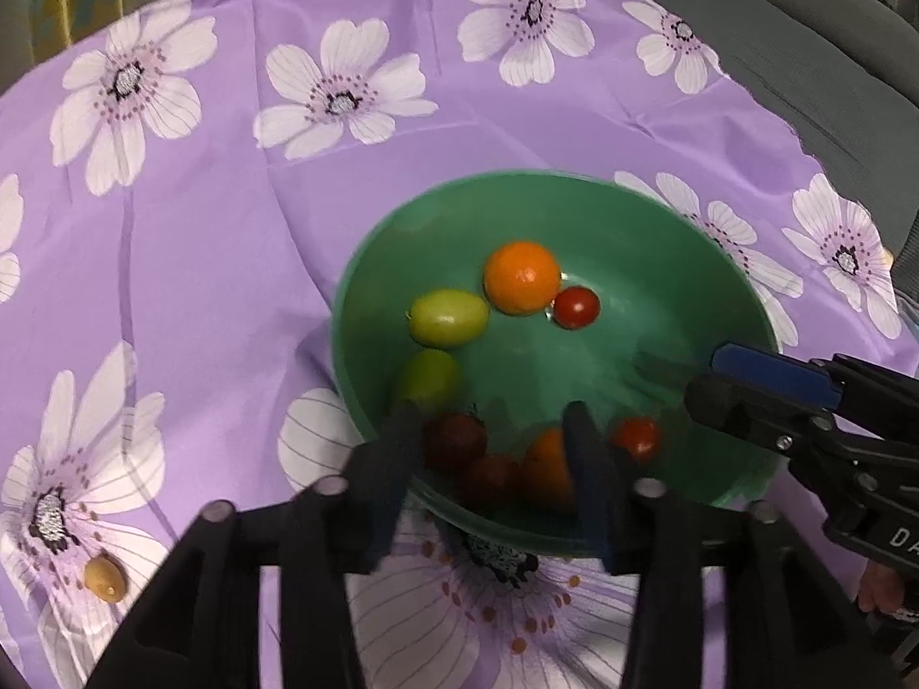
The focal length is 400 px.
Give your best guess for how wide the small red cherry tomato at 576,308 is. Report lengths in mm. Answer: Around 28 mm
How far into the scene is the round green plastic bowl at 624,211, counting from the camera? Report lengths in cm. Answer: Around 23.0 cm
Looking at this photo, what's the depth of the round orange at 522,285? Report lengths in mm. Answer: Around 229 mm
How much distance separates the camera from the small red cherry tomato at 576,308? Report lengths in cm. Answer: Around 23.5 cm
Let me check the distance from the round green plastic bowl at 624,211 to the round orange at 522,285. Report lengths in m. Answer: Around 0.079 m
